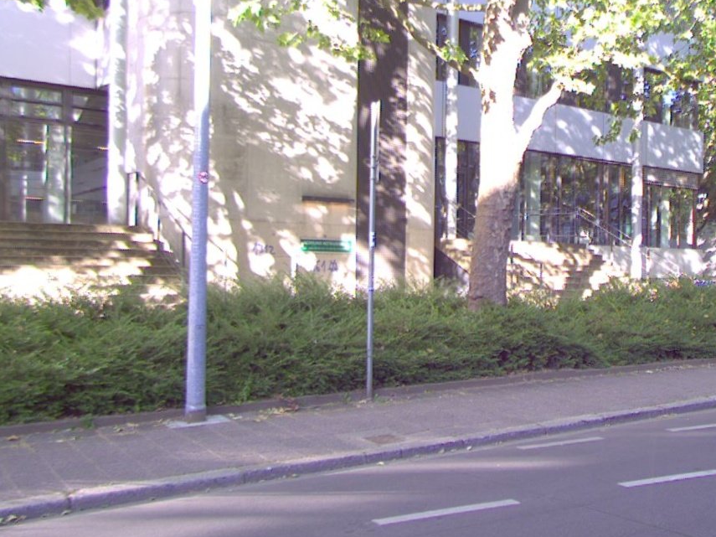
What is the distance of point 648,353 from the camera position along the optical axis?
12211 mm

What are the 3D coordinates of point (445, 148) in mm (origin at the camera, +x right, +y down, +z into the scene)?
(2292, -2981, 21391)

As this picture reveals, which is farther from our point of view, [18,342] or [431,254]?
[431,254]

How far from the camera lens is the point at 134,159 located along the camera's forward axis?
59.3 feet

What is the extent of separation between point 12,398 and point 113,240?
343 inches

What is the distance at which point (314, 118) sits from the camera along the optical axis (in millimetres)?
18226

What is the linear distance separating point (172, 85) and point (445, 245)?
24.5 feet

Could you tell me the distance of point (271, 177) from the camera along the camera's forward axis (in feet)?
58.2

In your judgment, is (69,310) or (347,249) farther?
(347,249)

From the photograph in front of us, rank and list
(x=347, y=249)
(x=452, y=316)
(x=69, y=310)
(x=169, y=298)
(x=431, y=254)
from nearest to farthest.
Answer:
(x=69, y=310)
(x=169, y=298)
(x=452, y=316)
(x=347, y=249)
(x=431, y=254)

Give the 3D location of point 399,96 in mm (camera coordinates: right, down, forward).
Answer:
(997, -3844, 19419)

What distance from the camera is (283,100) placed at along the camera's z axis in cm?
1785

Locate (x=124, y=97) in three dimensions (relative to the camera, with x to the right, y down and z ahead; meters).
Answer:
(-4.49, -3.22, 17.20)

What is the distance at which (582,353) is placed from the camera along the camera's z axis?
1148cm

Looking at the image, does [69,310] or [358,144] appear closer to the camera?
[69,310]

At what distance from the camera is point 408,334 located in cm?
1030

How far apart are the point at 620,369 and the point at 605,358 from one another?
0.93 feet

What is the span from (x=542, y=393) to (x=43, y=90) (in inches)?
629

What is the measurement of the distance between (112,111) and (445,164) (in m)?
8.19

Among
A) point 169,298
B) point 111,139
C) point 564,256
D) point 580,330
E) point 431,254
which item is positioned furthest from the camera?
point 564,256

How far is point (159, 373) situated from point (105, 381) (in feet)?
1.58

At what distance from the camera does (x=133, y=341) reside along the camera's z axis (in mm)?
8679

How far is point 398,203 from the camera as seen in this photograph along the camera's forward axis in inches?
763
